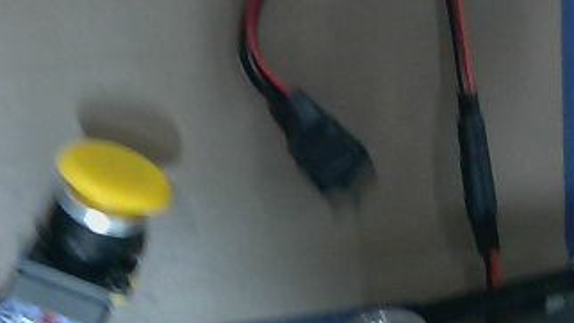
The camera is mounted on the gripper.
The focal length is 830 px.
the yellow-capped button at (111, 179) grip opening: 1.5 inches.
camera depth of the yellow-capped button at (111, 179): 10.4 inches.
